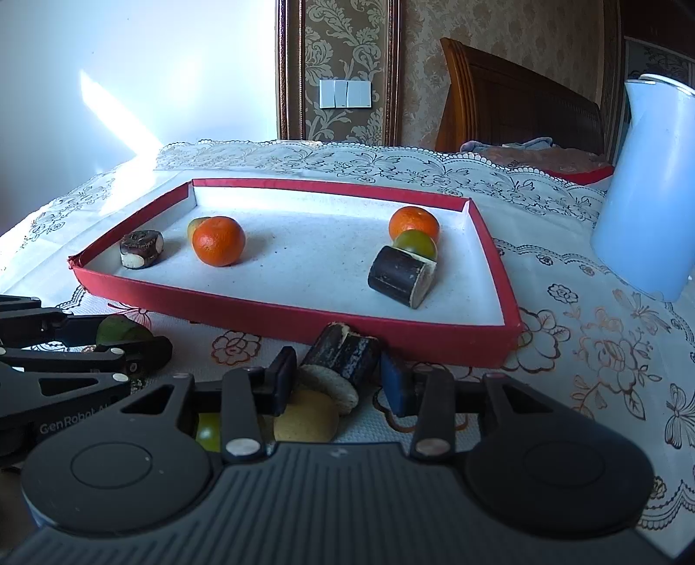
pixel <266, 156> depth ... 552 millimeters
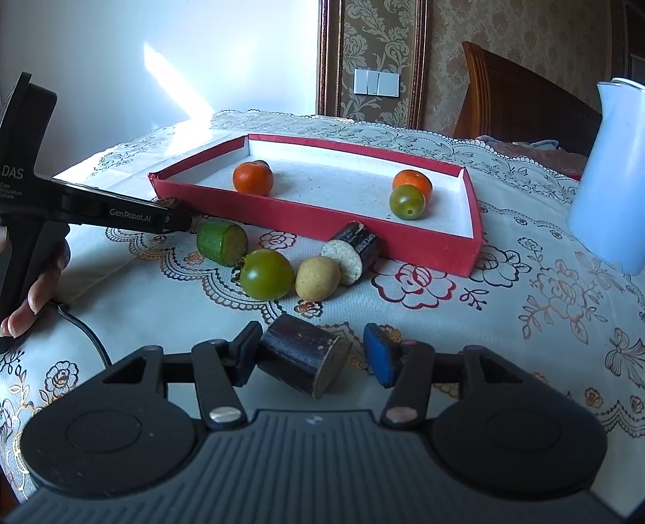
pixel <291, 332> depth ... 121 millimeters
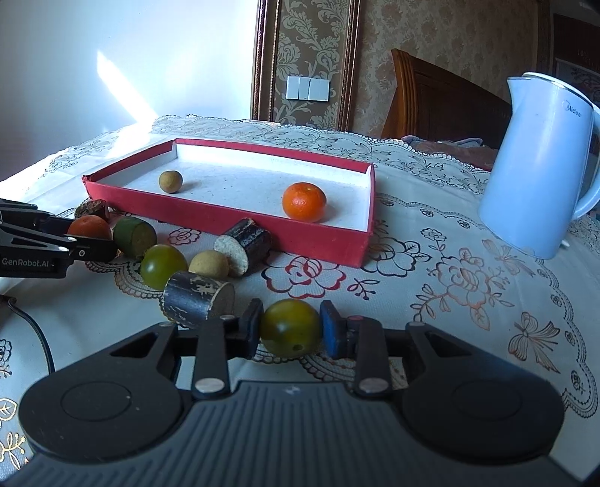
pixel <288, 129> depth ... 647 millimeters
